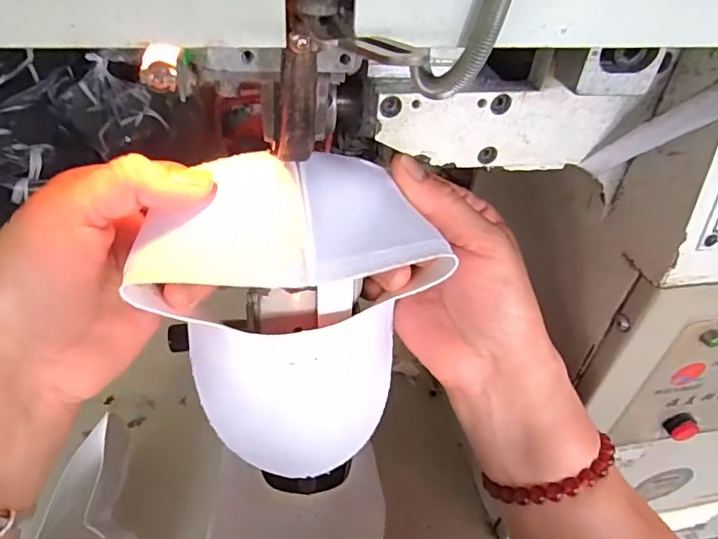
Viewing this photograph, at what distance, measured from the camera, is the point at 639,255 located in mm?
234

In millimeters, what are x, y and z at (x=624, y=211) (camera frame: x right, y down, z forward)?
(124, -27, 243)

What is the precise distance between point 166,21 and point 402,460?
42.7 cm

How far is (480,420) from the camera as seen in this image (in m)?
0.26

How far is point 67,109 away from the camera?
1.43 metres

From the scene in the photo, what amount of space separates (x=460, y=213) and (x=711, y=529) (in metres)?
0.44

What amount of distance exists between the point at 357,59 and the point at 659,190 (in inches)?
5.52

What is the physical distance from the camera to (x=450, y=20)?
0.13 metres

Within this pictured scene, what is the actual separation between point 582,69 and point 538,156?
0.05m

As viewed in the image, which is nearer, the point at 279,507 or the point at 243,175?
the point at 243,175

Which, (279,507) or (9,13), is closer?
(9,13)

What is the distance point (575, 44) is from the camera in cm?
13.9

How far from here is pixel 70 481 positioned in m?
0.41

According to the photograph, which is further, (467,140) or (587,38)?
(467,140)

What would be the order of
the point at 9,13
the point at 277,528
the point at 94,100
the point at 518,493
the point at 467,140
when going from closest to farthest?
the point at 9,13, the point at 467,140, the point at 518,493, the point at 277,528, the point at 94,100

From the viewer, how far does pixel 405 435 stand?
0.47 metres

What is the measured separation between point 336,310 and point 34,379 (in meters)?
0.12

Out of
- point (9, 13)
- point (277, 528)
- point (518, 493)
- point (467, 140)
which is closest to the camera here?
point (9, 13)

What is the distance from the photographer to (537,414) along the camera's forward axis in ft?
0.82

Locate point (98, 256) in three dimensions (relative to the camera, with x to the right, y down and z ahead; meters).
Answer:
(-0.097, -0.005, 0.192)

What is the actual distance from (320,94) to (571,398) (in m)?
0.19

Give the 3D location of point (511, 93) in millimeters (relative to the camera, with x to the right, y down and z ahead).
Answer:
(59, -68, 202)

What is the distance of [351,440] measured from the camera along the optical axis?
0.26 m
